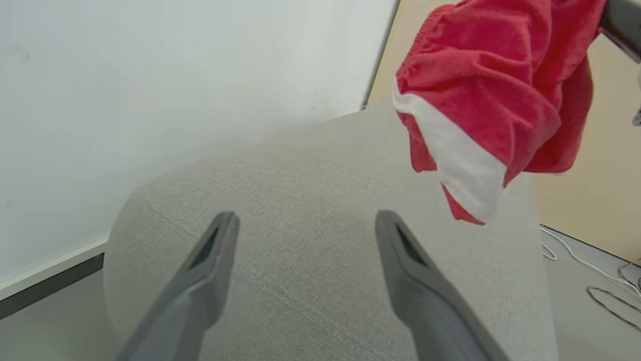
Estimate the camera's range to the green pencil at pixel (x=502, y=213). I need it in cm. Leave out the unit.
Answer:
not in the image
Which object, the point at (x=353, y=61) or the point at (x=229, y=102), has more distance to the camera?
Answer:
point at (x=353, y=61)
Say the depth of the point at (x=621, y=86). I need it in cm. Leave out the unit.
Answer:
120.8
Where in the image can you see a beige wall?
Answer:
(x=605, y=207)
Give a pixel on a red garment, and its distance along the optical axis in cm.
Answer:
(x=493, y=61), 21.3 centimeters
